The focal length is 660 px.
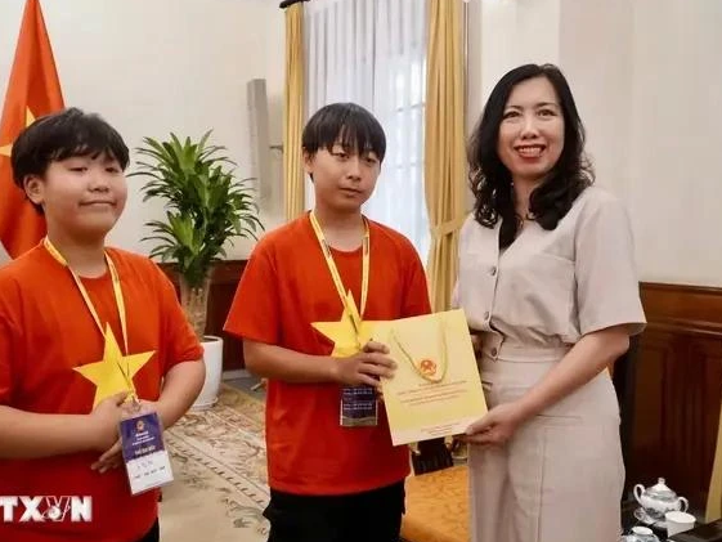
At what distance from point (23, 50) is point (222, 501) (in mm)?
3014

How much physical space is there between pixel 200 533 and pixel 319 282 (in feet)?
5.63

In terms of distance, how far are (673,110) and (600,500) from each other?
197 cm

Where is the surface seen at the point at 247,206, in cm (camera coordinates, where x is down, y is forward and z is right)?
(-48, 485, -84)

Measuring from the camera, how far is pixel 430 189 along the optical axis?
3385mm

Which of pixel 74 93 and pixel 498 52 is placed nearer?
pixel 498 52

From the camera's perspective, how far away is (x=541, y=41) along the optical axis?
2793 mm

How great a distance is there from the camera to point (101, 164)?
109 cm

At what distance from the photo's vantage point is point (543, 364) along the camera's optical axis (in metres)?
1.21

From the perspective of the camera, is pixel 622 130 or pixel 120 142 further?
pixel 622 130

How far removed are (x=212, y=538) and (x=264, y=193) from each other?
3206 mm

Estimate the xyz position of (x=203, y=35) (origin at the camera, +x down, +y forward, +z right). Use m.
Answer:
(-1.81, 5.03, -1.21)

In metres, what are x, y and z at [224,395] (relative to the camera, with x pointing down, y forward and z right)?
(0.89, 4.68, -0.98)

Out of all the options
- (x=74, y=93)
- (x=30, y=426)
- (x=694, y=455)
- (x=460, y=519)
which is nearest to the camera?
(x=30, y=426)

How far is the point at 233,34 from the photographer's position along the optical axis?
5149 millimetres

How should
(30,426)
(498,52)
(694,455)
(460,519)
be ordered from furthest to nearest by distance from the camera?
1. (498,52)
2. (694,455)
3. (460,519)
4. (30,426)

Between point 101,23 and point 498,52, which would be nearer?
point 498,52

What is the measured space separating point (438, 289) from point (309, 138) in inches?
80.8

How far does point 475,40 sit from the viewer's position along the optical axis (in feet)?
10.5

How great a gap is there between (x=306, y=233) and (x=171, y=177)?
3.32m

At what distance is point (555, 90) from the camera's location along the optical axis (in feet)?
4.06

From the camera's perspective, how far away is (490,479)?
4.15 feet

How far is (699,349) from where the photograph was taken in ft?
8.25
